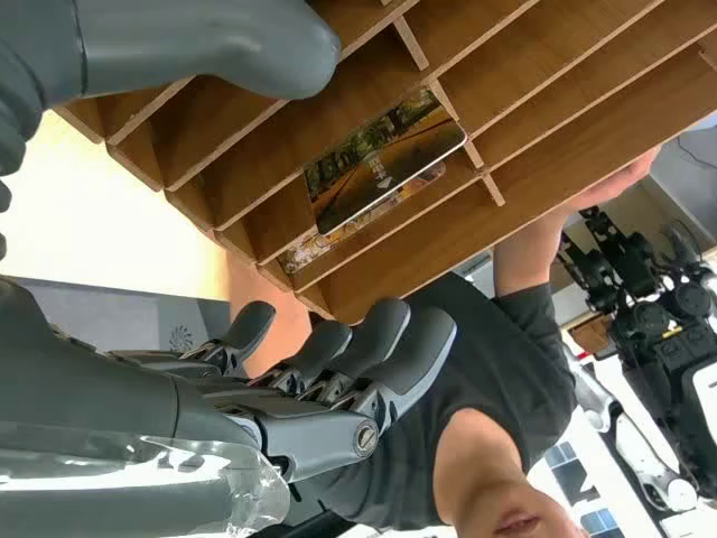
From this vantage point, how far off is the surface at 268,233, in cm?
20.4 centimetres.
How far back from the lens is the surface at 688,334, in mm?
1684 millimetres.
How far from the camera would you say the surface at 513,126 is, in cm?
19.6 centimetres.
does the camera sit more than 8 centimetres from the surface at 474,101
Yes.
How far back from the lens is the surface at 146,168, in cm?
16.4 centimetres.
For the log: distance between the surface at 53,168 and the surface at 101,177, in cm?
2.9 centimetres.
